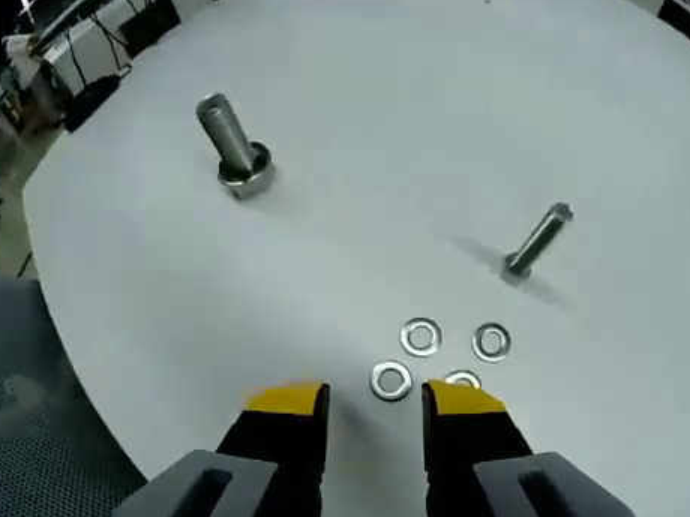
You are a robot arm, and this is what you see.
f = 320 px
How far away from the viewer does the threaded stud located at column 230, row 143 sit? Reply in plain English.

From the viewpoint of this photo, the threaded stud located at column 230, row 143 is 158 mm away.

need distance the loose bolt located at column 537, row 243 to the threaded stud located at column 230, row 143
Reply in plain English.

The loose bolt located at column 537, row 243 and the threaded stud located at column 230, row 143 are 160 mm apart.

depth from camera for the loose bolt located at column 537, row 243
Reply in plain English.

The loose bolt located at column 537, row 243 lies at roughly 115 mm from the camera.

How far is the spot at pixel column 285, row 153 from me, looking through this camera? Reply in plain English.

The spot at pixel column 285, row 153 sits 204 mm from the camera.

The spot at pixel column 611, row 348 is how far from the camera? Reply in plain English.

The spot at pixel column 611, row 348 lies at roughly 122 mm from the camera.

Between the spot at pixel column 587, row 442 and the spot at pixel column 348, row 69, which is at greater depth? Reply in plain English.

Between the spot at pixel column 587, row 442 and the spot at pixel column 348, row 69, the one lying at greater depth is the spot at pixel column 348, row 69.

Say how far the spot at pixel column 395, row 204 is from the spot at pixel column 365, row 27. Reply in plain English.

The spot at pixel column 395, row 204 and the spot at pixel column 365, row 27 sit about 235 mm from each other.

